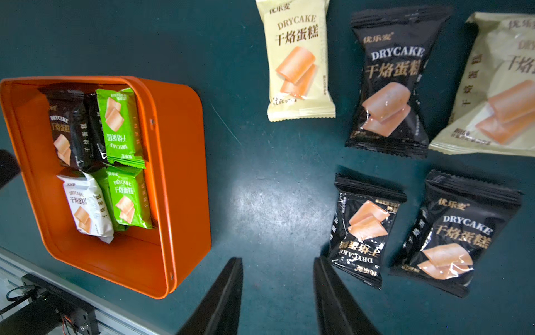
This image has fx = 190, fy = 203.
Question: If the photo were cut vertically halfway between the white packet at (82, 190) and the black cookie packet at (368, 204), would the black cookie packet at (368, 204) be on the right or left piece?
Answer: right

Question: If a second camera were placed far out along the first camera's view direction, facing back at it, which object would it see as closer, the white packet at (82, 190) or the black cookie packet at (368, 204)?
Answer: the white packet

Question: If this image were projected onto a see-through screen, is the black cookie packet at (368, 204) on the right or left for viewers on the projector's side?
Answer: right

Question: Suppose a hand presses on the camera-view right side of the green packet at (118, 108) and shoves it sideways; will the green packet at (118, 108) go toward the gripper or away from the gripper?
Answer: away from the gripper

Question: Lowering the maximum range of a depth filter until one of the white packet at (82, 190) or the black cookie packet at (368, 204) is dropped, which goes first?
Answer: the white packet

